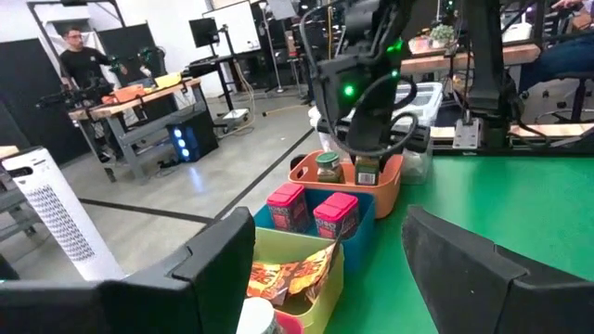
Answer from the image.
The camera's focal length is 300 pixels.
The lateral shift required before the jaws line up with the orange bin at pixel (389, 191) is 142 mm right.
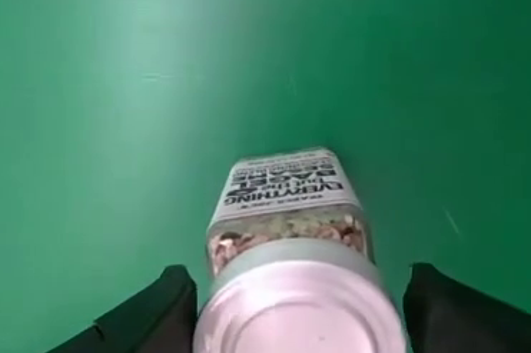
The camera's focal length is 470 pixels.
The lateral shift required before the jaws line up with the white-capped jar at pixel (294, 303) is 3 mm left.
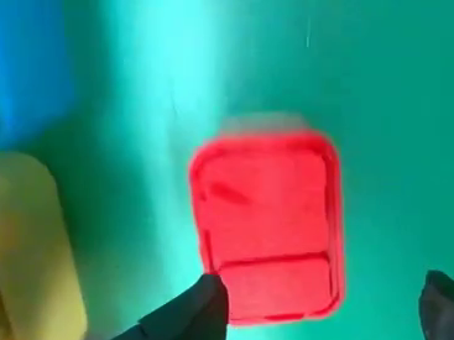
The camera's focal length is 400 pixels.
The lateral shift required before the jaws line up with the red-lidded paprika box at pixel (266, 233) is 17 mm left.
